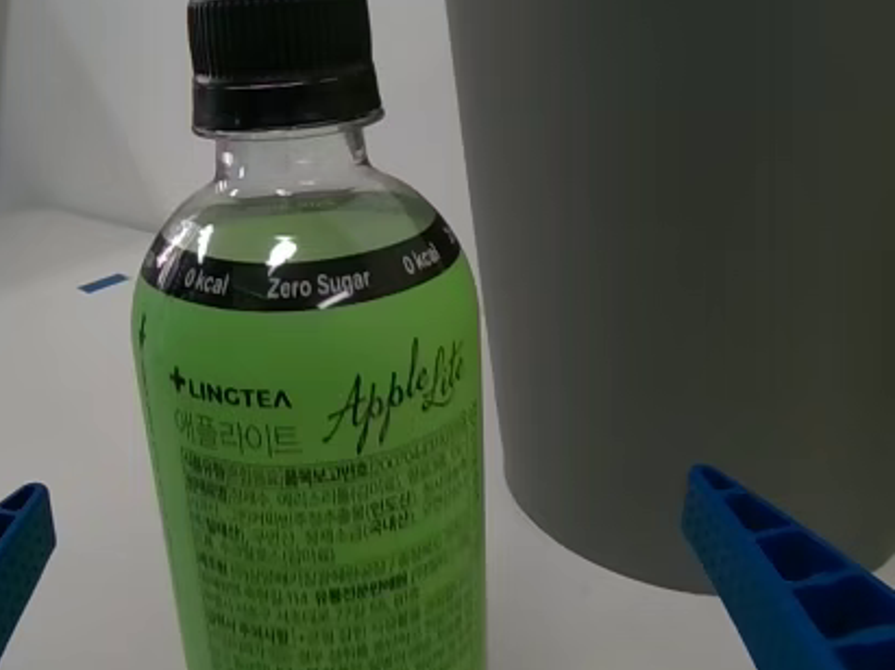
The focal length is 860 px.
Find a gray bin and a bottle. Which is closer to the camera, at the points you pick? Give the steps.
Gray bin: pixel (678, 155), depth ≈ 23.7 cm
Bottle: pixel (308, 364), depth ≈ 12.7 cm
Compare the depths: 12.7 < 23.7
Answer: bottle
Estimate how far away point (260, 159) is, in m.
0.14
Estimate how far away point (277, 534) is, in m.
0.14
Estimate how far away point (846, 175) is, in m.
0.23
